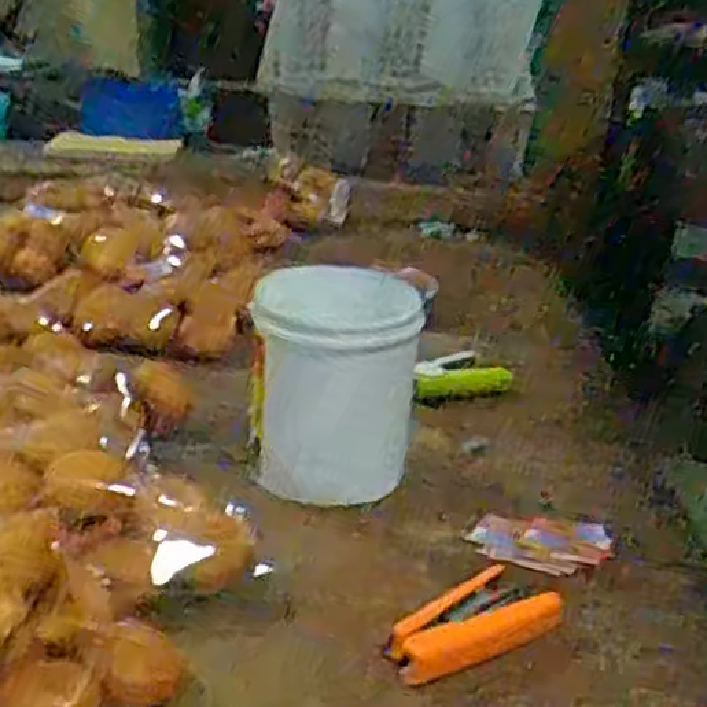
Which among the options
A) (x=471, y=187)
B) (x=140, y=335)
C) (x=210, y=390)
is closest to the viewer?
(x=210, y=390)

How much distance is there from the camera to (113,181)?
1.317 m

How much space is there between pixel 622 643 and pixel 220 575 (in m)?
0.221

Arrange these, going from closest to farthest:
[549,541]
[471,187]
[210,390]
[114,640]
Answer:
[114,640] → [549,541] → [210,390] → [471,187]

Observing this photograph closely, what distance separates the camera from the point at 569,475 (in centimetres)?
71.1

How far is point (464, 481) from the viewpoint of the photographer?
0.703 metres

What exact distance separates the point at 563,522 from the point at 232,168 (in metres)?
0.784

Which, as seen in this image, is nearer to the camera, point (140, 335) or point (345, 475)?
point (345, 475)

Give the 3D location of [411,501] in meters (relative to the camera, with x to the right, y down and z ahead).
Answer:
(0.038, 0.098, 0.660)

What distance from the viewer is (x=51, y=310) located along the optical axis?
0.849 m

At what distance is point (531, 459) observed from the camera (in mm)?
737

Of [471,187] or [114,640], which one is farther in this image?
[471,187]

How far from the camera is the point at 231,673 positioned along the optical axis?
1.594ft

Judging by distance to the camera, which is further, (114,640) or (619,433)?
(619,433)

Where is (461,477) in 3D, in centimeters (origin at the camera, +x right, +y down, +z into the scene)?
(7.7, 8.8, 70.9)

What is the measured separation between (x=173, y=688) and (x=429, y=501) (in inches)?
9.69

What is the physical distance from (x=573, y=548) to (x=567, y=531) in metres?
0.020

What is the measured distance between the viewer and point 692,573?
0.604 meters

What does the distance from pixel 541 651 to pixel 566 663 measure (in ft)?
0.049

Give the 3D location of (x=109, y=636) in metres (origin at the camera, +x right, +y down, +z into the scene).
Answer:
(-0.118, 0.137, 0.480)

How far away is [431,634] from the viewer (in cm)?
50.3

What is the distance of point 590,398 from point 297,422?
29.2 centimetres

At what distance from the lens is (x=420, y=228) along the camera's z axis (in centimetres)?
128.2
